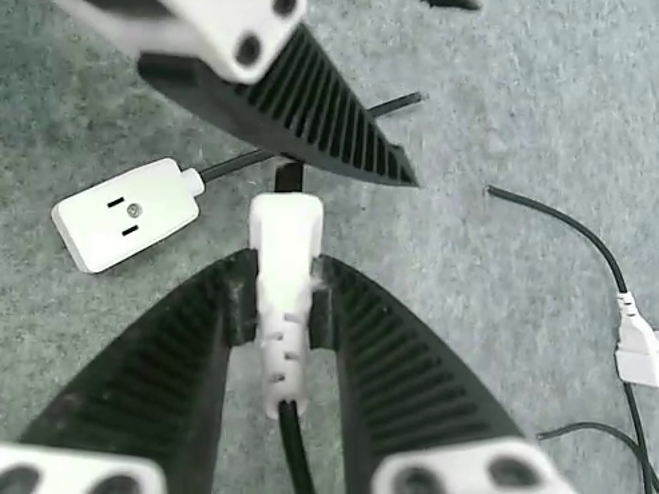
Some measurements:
> How long is it, the white plug at x=128, y=212? Reply in plain English.
The actual length of the white plug at x=128, y=212 is close to 6 cm.
> Is the white plug at x=128, y=212's width under 5 cm? Yes or no?
yes
> What's the depth of the white plug at x=128, y=212 in this frame? Reply in plain English.
The camera is separated from the white plug at x=128, y=212 by 23 cm.
